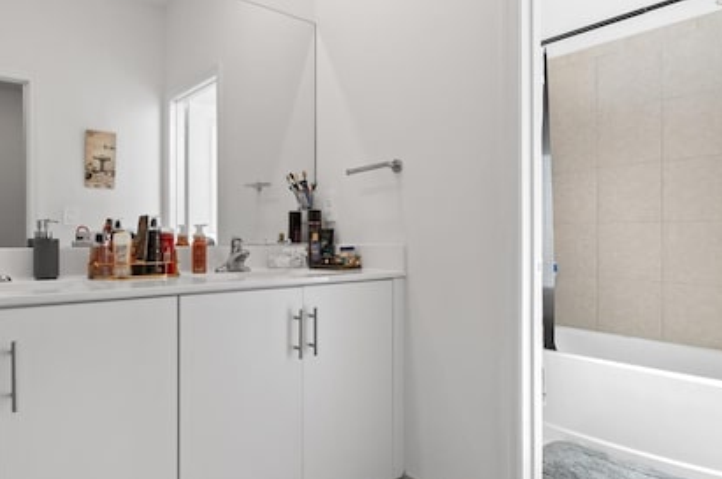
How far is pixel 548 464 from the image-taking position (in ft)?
7.19

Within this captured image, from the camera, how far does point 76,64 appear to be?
1.56 metres

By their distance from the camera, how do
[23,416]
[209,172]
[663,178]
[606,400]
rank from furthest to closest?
[663,178] → [606,400] → [209,172] → [23,416]

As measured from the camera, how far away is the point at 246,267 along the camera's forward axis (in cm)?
199

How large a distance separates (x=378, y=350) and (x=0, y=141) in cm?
144

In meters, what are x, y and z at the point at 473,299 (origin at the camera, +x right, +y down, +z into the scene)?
(0.36, 0.20, 1.68)

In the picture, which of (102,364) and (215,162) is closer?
(102,364)

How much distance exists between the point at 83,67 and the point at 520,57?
1448mm

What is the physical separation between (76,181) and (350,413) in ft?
4.08

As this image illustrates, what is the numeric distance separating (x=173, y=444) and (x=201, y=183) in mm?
1031

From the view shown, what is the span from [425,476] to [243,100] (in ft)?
5.51

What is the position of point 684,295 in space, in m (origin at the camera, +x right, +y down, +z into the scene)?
(1.70, 0.30, 2.81)

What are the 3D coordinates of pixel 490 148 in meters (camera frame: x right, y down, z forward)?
(0.41, -0.29, 1.62)

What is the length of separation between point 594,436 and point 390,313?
3.96 ft

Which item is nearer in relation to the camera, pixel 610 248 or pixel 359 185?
pixel 359 185

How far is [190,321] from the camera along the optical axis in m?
1.28

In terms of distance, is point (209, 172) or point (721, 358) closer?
point (209, 172)

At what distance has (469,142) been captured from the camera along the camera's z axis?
167 cm

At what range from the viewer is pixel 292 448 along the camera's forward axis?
1536 mm

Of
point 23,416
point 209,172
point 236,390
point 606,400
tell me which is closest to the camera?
point 23,416

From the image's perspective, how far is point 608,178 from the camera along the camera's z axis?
3084mm

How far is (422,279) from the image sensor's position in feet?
6.00

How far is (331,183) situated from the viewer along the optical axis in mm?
2163
